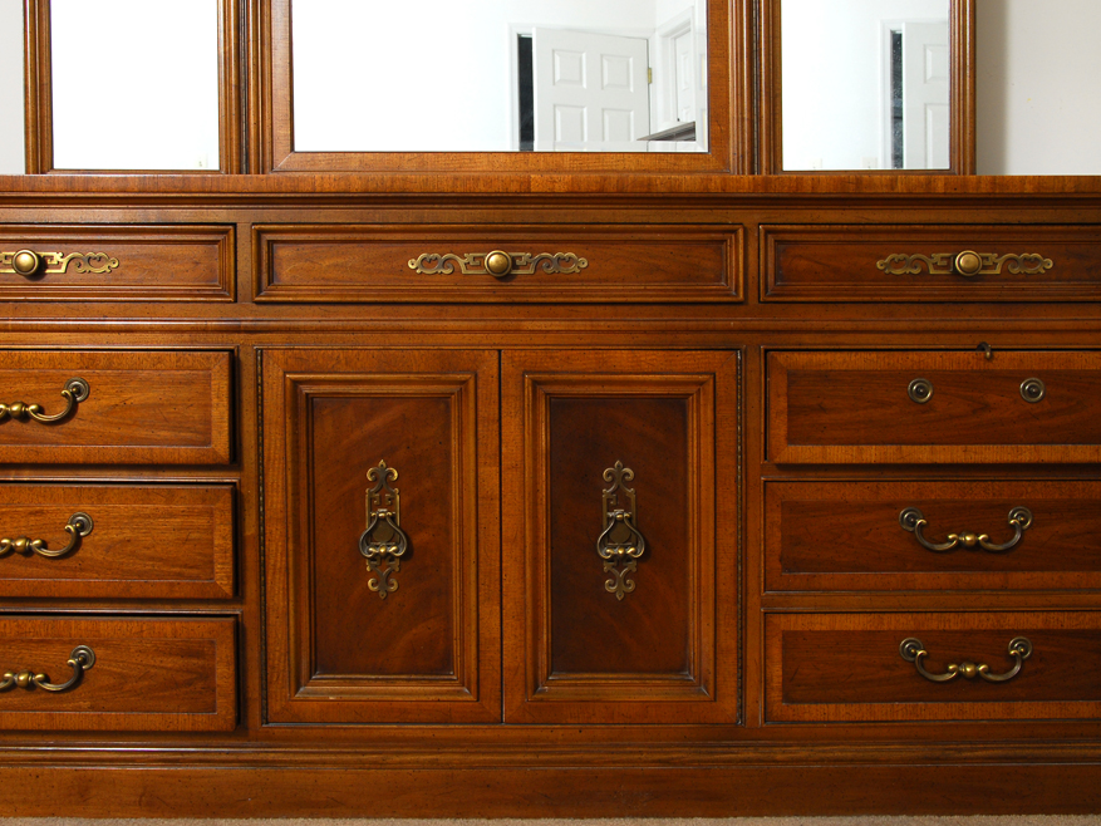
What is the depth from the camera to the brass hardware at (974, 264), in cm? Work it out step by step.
Edge pixels: (875, 263), (1052, 262)
Real size across the line of sight ≈ 21.4 cm
Size in pixels = √((1052 - 875)² + (263 - 262)²) = 177 px
Focal length ≈ 1260 px
Distance = focal length · real size / size in pixels = 1260 · 21.4 / 177 = 152.3 cm
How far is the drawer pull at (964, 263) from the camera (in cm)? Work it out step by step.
Edge pixels: (876, 262), (1053, 262)
Real size across the line of sight ≈ 21.3 cm
Size in pixels = 1053 - 876 = 177 px
Distance = focal length · real size / size in pixels = 1260 · 21.3 / 177 = 151.6 cm
